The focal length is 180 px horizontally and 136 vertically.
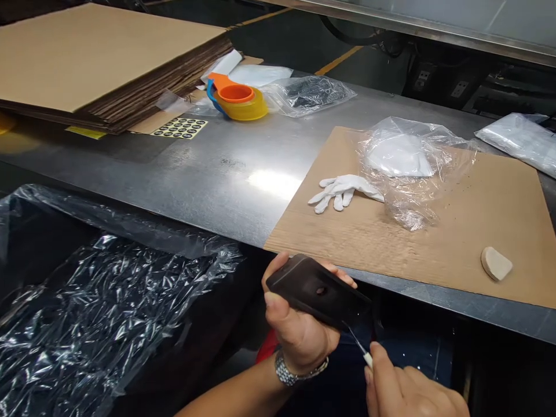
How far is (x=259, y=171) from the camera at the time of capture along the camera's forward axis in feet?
1.463

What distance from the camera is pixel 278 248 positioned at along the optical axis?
0.340 m

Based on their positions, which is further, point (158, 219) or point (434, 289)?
point (158, 219)

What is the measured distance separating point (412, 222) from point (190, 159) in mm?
503

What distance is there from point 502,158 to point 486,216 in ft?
0.793

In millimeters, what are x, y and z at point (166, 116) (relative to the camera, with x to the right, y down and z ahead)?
(-248, -296, 591)

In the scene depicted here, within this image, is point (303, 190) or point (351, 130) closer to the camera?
point (303, 190)

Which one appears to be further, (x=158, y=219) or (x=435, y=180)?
(x=158, y=219)

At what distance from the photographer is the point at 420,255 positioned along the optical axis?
0.850 feet

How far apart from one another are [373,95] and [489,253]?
0.657m

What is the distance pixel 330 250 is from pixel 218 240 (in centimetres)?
23.1

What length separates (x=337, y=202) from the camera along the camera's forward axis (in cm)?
34.8

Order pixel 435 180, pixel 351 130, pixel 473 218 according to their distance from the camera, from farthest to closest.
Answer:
pixel 351 130 > pixel 435 180 > pixel 473 218

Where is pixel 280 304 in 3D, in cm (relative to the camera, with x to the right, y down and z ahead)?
(0.3, 10.2, 16.0)

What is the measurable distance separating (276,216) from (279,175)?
0.123m

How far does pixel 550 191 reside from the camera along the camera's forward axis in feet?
0.747

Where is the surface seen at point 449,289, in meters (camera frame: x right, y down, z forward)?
(0.268, 0.182, 0.224)

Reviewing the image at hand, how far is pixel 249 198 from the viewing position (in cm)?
41.5

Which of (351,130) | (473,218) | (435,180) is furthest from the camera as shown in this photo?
(351,130)

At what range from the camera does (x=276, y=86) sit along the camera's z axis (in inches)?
20.08

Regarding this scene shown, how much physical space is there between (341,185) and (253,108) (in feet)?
1.200

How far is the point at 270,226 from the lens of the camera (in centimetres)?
37.1

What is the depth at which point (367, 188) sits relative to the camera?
327 mm
